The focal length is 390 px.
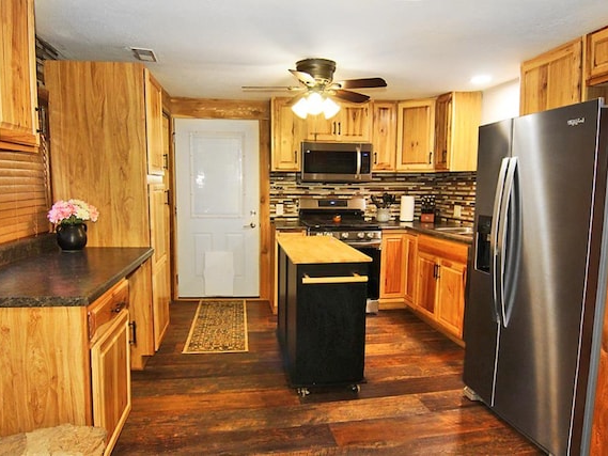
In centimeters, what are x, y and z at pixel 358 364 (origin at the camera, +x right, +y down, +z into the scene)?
(35, 89, 258)

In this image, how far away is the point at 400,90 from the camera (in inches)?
152

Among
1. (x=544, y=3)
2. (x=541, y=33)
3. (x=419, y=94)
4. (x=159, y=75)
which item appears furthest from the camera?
(x=419, y=94)

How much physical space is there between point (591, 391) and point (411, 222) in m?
2.73

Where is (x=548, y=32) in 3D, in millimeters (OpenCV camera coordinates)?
(1455, -1165, 2393)

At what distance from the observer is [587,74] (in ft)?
7.83

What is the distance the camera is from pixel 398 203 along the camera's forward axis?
4.77 meters

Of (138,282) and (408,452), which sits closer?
(408,452)

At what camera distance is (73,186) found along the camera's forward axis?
268 cm

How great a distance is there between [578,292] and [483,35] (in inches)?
63.3

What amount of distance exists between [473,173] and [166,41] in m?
3.12

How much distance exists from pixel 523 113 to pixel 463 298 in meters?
1.47

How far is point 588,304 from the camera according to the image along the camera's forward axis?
1.77m

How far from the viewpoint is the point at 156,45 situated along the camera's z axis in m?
2.58

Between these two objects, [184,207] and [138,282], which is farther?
[184,207]

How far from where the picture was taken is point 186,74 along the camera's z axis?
128 inches

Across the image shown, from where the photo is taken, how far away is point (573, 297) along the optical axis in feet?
5.98

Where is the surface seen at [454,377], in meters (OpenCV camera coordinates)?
(1.08, 1.07, 2.87)

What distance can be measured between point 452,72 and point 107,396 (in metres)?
3.26

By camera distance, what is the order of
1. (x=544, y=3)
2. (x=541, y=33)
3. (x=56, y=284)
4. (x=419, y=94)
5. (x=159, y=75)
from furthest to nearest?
1. (x=419, y=94)
2. (x=159, y=75)
3. (x=541, y=33)
4. (x=544, y=3)
5. (x=56, y=284)

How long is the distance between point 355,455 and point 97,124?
257 cm

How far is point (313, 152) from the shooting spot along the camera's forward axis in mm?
4165

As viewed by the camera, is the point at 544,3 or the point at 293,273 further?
the point at 293,273
